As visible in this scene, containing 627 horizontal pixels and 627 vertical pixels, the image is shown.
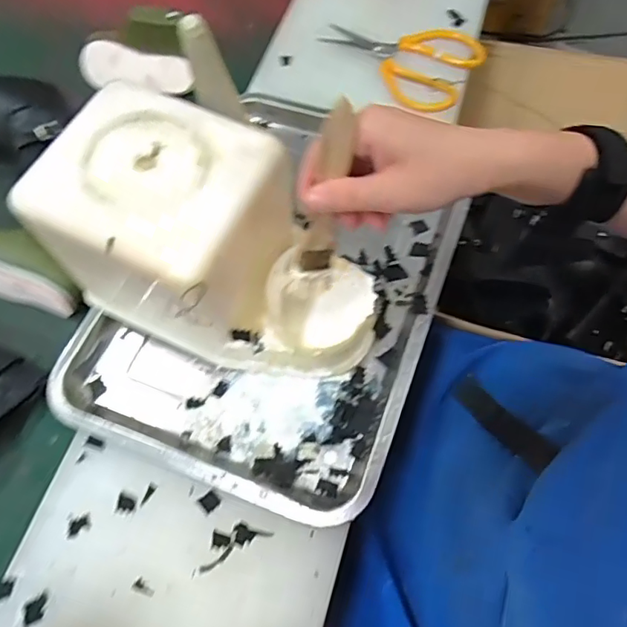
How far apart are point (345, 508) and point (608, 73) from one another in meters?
0.826

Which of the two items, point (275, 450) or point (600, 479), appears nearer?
point (600, 479)

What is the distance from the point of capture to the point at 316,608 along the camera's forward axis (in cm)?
39.4

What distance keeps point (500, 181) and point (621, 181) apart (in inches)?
2.94

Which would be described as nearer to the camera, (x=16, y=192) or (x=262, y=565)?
(x=16, y=192)

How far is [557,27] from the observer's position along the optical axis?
176.2cm

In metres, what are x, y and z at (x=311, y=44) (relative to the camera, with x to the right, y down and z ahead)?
(-0.002, -0.335, 0.644)

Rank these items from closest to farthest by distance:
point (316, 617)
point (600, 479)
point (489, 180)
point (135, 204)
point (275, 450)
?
1. point (600, 479)
2. point (489, 180)
3. point (135, 204)
4. point (316, 617)
5. point (275, 450)

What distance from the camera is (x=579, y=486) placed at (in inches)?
11.24

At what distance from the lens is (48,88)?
63.3 centimetres

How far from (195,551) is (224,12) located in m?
1.202

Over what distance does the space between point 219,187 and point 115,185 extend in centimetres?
6.7

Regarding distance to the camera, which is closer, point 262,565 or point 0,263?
point 262,565

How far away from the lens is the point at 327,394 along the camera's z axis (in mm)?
451

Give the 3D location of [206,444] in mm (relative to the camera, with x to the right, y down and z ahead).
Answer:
(-88, 108, 449)

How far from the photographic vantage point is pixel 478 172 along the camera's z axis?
11.57 inches

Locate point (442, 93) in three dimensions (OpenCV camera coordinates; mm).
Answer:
(146, -248, 581)

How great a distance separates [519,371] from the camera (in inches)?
19.19

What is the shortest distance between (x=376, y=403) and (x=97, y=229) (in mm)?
252

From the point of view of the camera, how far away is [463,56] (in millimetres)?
604

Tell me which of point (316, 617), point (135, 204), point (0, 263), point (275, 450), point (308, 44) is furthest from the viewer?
point (308, 44)

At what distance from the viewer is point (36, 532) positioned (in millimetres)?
436

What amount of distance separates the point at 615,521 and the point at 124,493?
0.357 m
